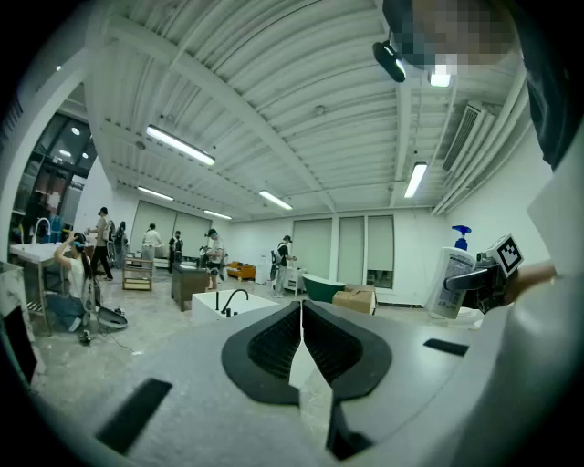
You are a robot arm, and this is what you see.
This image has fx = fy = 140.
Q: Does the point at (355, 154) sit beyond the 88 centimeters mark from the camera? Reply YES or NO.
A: YES
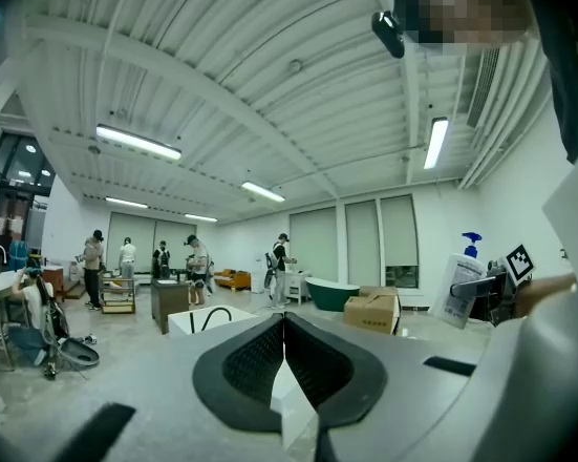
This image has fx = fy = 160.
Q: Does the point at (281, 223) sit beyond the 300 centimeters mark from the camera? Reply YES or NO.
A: YES
